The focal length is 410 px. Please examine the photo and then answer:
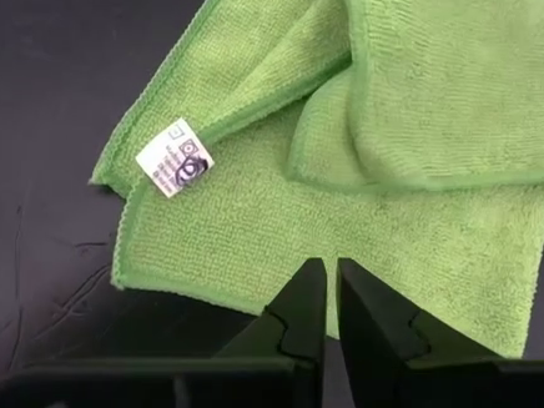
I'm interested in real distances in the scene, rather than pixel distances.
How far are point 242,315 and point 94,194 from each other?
0.232 feet

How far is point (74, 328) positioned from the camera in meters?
0.141

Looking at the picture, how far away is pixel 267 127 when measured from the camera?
165 millimetres

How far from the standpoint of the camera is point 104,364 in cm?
3.6

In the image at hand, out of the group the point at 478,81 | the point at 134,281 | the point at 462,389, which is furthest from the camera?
the point at 478,81

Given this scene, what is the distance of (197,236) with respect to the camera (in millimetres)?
152

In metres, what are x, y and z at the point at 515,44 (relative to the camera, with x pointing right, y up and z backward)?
(0.113, 0.074, -0.180)

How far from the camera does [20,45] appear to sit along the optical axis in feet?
0.488

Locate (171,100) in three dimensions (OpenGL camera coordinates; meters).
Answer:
(-0.038, 0.039, -0.156)

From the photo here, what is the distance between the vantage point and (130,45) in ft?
0.522

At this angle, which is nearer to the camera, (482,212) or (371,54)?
(371,54)

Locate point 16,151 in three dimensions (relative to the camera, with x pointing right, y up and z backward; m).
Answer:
(-0.088, 0.018, -0.144)

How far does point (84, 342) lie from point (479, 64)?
0.637 feet

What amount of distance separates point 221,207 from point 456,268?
0.364 ft

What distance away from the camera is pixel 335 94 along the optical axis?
0.156 m

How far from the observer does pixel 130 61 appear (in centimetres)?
15.8

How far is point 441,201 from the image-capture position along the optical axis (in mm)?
182

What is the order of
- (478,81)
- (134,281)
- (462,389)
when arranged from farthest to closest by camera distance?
(478,81) → (134,281) → (462,389)

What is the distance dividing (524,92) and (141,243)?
7.05 inches

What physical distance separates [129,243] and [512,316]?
17.3 cm

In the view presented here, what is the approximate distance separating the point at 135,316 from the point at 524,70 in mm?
199

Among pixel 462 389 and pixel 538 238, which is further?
pixel 538 238

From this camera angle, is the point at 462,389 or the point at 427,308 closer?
the point at 462,389
